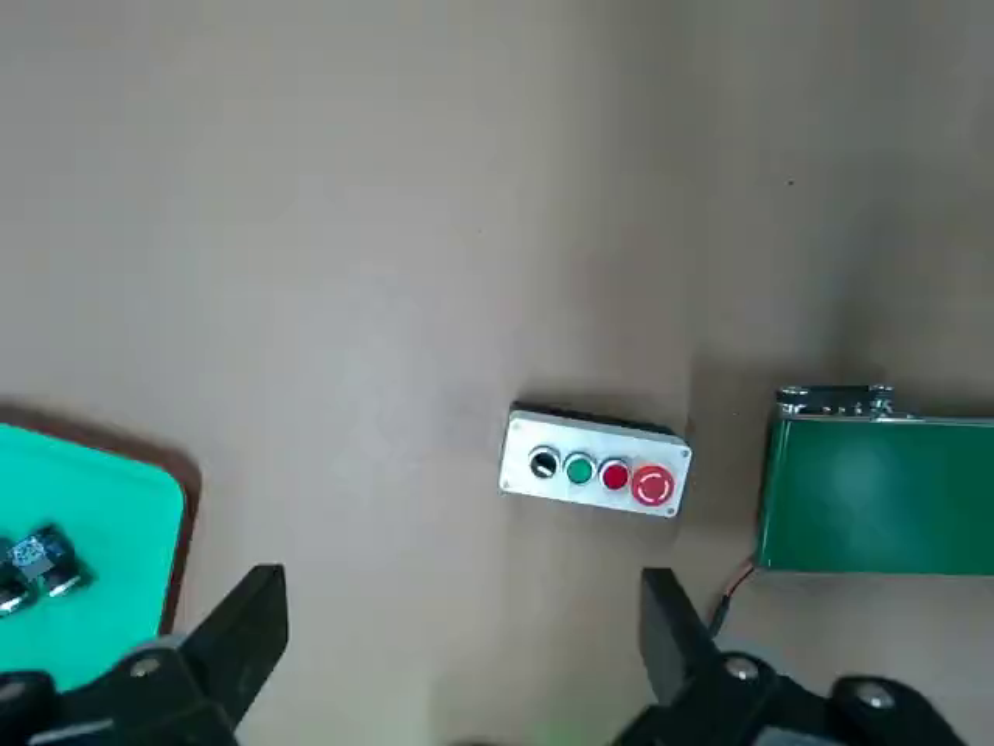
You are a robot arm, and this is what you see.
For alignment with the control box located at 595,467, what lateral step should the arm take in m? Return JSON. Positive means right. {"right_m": 0.090}
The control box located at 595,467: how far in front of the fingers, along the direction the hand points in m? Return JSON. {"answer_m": 0.395}
